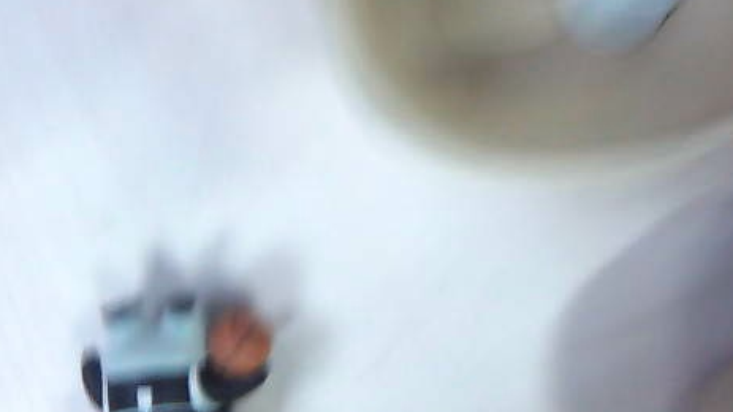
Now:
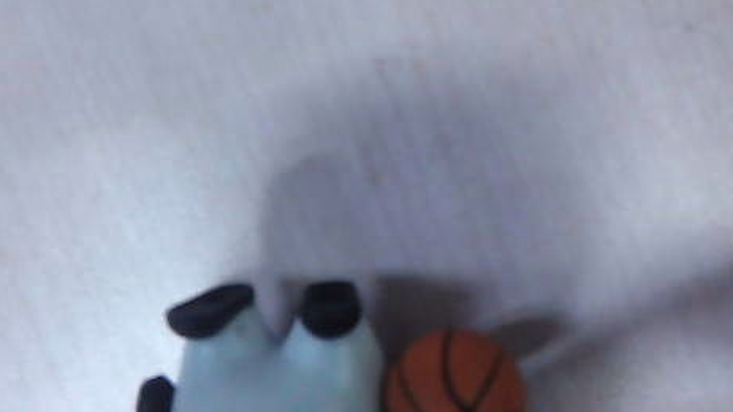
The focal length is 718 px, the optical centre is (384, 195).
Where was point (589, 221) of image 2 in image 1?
[300, 263]
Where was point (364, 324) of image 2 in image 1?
[195, 316]
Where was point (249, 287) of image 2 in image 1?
[141, 298]
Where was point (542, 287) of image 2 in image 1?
[283, 298]
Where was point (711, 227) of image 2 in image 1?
[353, 261]
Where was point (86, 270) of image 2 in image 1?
[43, 313]
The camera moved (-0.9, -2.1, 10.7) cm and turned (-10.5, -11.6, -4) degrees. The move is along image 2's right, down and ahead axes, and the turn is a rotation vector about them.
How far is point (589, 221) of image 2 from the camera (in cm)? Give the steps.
Match in image 1: (300, 263)
Lens distortion: small
With the camera's turn undone = (300, 263) rotated by (10.5, 11.6, 4) degrees = (446, 130)
Parallax in x = 446 − 589 = -143 px
Pixels from centre = 446 − 384 = 62 px
Depth = (focal length × move right − pixels from centre × move ahead) / parallax = (718 × (-0.9) − 62 × 10.7) / (-143) = (-646.2 − 663.4) / (-143) = -1309.6 / (-143) = 9.2 cm
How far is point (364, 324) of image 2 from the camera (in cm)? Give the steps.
Match in image 1: (195, 316)
Lens distortion: small
With the camera's turn undone = (195, 316) rotated by (10.5, 11.6, 4) degrees = (343, 173)
Parallax in y = 173 − 324 = -151 px
Pixels from centre = 173 − 195 = -22 px
Depth = (focal length × move down − pixels from centre × move ahead) / parallax = (718 × (-2.1) − (-22) × 10.7) / (-151) = (-1507.8 − (-235.4)) / (-151) = -1272.4 / (-151) = 8.4 cm
